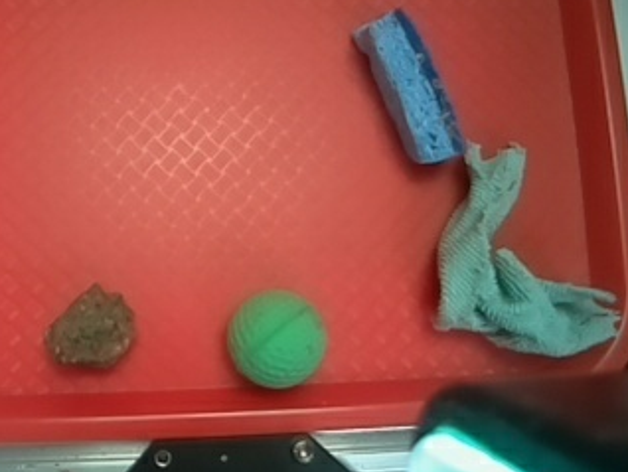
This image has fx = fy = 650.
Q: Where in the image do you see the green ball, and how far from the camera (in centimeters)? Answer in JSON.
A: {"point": [275, 338], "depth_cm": 26.6}
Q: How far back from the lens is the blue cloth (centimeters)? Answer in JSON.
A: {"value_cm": 30.3}
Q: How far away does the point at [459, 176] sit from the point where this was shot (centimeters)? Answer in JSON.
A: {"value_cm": 31.6}
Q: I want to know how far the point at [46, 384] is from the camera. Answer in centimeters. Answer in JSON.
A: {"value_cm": 27.0}
